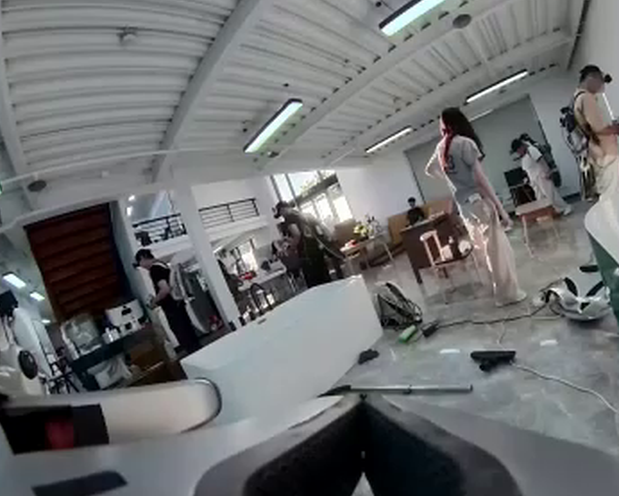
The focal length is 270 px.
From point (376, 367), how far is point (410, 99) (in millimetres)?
4666

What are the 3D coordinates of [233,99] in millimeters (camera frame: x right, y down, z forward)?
(-943, -1748, 3039)

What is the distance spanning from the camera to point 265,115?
3.61 meters

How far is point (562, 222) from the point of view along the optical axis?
2.97m

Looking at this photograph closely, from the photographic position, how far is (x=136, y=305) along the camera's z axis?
332.3 centimetres

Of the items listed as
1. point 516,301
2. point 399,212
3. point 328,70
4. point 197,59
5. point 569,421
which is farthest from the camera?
point 399,212

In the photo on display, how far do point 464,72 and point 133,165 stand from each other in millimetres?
5375

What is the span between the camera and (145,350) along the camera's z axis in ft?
10.45

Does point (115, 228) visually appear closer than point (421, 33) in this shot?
No

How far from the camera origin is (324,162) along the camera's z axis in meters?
5.26

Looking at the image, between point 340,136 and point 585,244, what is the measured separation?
14.688 ft

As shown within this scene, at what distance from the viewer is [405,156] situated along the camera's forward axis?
16.583 feet

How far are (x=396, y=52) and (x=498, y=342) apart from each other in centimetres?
329.3

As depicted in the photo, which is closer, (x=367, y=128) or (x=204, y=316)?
(x=204, y=316)

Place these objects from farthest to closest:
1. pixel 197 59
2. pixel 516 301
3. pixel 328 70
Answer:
1. pixel 328 70
2. pixel 197 59
3. pixel 516 301

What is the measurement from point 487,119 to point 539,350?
5084mm

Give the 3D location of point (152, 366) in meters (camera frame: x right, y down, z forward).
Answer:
(-2.027, 1.448, 3.135)

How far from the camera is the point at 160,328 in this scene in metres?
3.21

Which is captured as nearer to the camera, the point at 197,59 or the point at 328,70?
the point at 197,59

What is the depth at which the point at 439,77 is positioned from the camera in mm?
3797

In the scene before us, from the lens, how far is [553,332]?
44.28 inches

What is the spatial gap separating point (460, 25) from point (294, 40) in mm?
1630

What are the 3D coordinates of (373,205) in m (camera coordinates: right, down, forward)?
(1.252, -0.871, 5.287)
